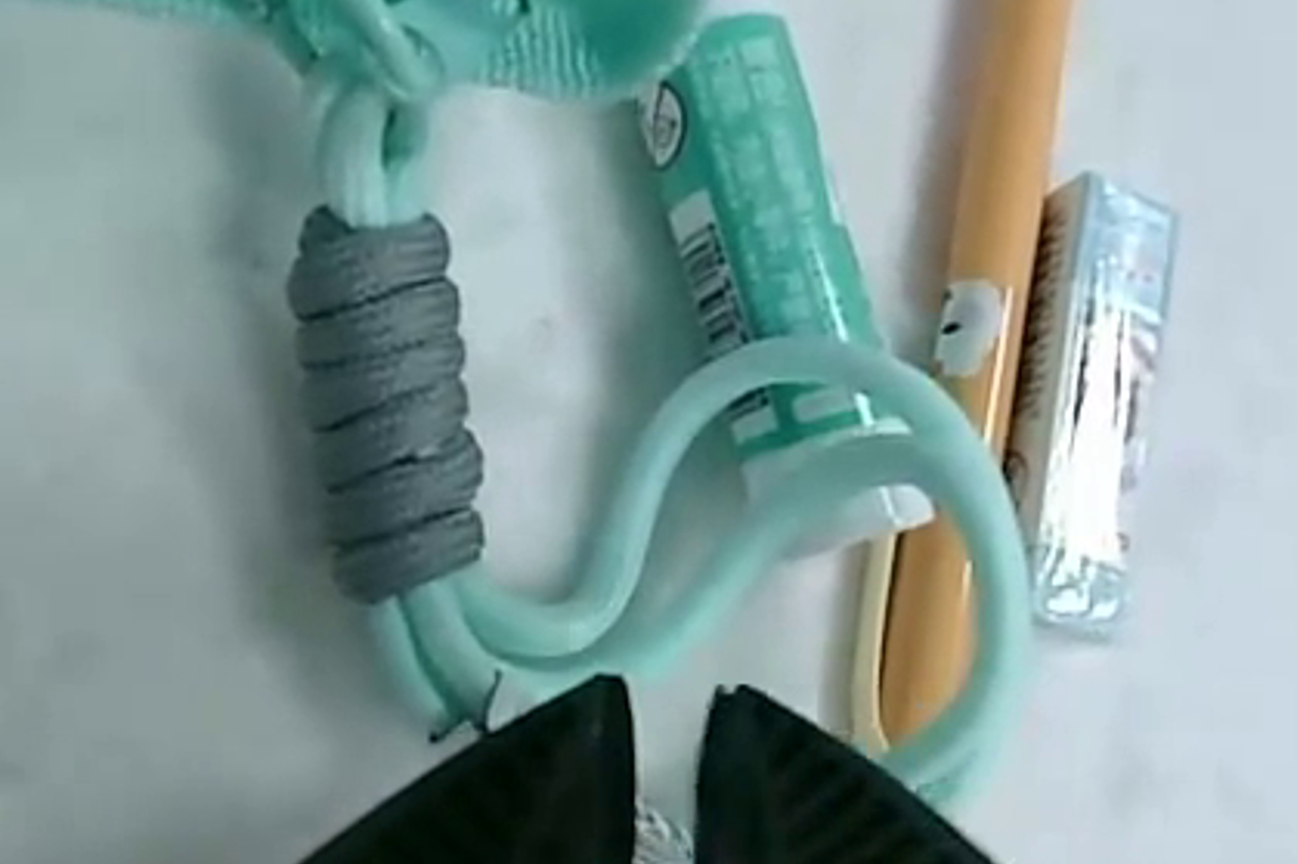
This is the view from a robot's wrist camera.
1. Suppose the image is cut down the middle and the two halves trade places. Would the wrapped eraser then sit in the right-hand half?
no
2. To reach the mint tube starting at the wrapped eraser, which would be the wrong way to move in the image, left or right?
right
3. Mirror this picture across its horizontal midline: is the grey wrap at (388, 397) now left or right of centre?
left
